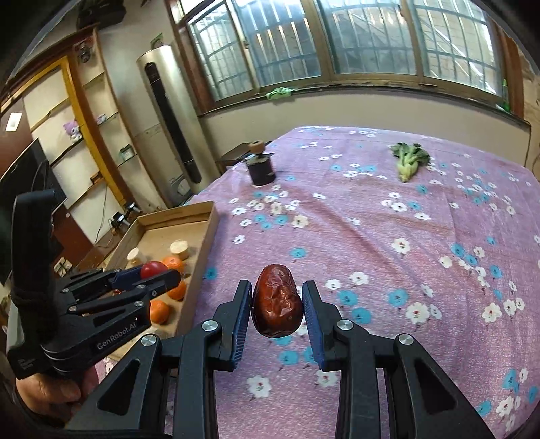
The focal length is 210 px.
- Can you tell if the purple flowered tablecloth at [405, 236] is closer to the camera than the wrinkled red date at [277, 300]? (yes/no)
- No
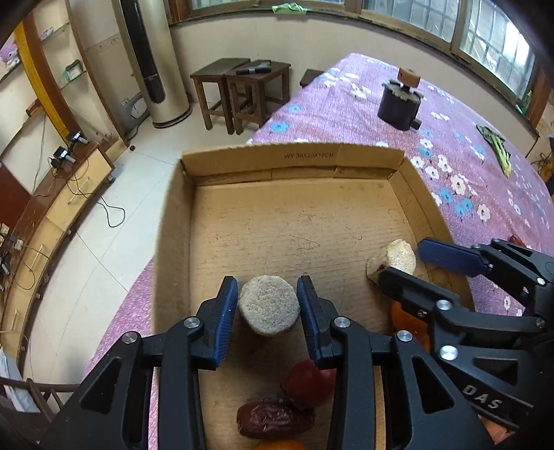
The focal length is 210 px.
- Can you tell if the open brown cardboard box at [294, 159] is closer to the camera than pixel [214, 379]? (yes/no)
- No
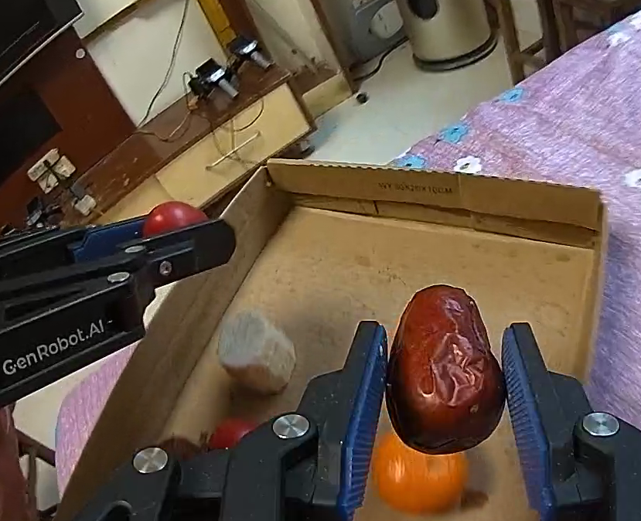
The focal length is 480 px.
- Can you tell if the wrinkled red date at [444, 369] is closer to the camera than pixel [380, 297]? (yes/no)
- Yes
